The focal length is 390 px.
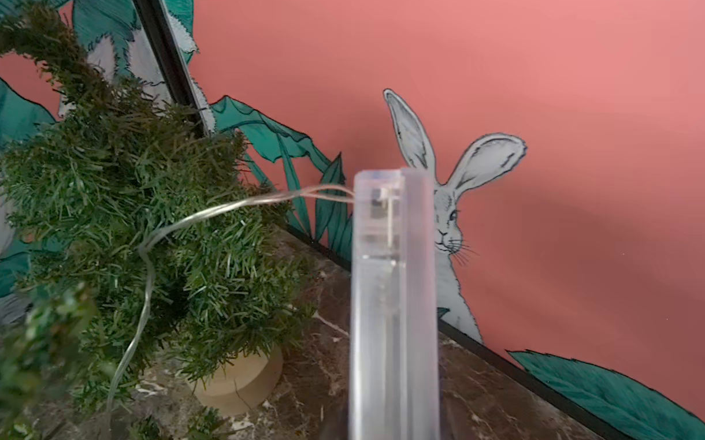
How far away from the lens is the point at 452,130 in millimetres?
394

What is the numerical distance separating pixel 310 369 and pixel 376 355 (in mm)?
460

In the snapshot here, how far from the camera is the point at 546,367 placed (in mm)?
469

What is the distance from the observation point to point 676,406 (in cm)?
36.9

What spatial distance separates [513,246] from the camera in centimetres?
41.3

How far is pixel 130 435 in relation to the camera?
0.484 m

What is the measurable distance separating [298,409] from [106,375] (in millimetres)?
227

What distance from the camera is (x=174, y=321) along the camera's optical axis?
1.152ft

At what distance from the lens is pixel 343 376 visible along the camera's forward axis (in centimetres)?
50.1

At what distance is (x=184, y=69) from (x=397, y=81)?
46.8cm

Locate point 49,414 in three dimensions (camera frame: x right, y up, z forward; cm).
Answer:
(-36.6, -22.0, 51.5)

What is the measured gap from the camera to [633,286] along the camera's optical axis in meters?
0.341

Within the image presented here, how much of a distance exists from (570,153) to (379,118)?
0.700ft

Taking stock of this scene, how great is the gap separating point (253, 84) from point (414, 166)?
29.1cm

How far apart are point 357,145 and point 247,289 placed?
0.229m

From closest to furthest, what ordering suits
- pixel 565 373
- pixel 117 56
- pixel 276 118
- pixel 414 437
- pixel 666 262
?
pixel 414 437, pixel 666 262, pixel 565 373, pixel 276 118, pixel 117 56

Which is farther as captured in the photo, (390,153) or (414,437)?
(390,153)

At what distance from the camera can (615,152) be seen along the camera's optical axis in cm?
29.5

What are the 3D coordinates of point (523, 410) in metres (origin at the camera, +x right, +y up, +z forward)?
(0.201, -0.207, 0.443)

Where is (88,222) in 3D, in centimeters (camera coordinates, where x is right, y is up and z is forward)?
(-19.5, -0.1, 31.0)

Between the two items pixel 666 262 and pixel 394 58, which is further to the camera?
pixel 394 58

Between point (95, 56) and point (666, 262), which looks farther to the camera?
point (95, 56)

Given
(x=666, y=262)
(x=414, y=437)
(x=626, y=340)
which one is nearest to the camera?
(x=414, y=437)
